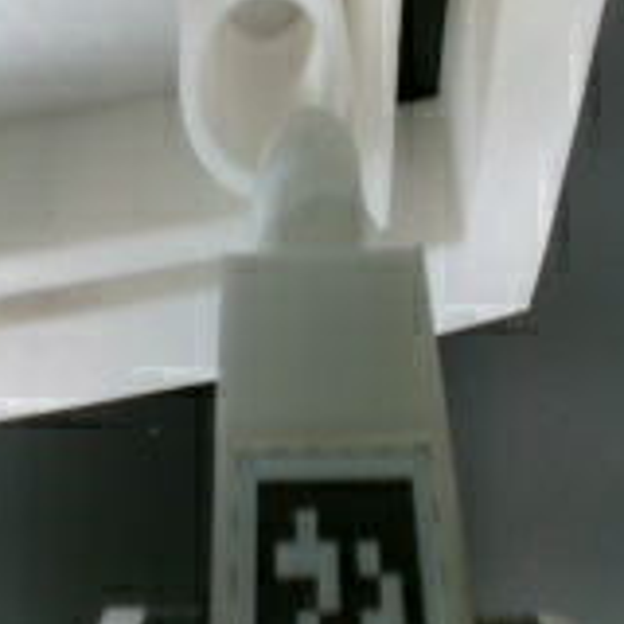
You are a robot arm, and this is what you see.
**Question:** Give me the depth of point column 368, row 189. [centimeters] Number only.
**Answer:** 13.5

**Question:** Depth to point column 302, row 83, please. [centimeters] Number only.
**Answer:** 13.3

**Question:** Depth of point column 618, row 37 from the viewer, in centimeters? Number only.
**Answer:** 16.1

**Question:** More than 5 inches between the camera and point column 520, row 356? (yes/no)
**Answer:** Yes

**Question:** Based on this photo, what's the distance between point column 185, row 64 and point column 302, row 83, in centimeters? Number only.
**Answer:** 2.7

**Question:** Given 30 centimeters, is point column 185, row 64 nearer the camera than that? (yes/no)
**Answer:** Yes

